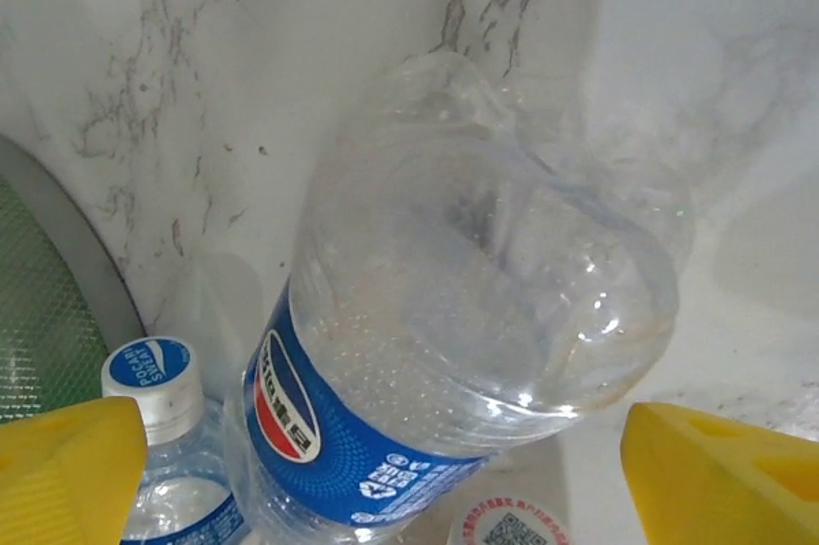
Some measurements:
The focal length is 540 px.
1. Turn the image a quarter turn anticlockwise: which of the blue-labelled bottle located at [185, 504] or the blue label located at [152, 361] is then nearer the right-hand edge?
Options: the blue-labelled bottle | the blue label
the blue-labelled bottle
2. Someone facing the camera is told to glance toward the blue-labelled bottle located at [185, 504]. With 12 o'clock straight ahead, should they glance nearer 3 o'clock or 9 o'clock?
Options: 3 o'clock | 9 o'clock
3 o'clock
3. Is a small rightward camera yaw a good way to centre the blue label located at [152, 361]?
Options: yes | no
no
4. If the photo were rotated a quarter turn counterclockwise, would the blue-labelled bottle located at [185, 504] end up nearer the bottom or top?
Options: top | bottom
bottom
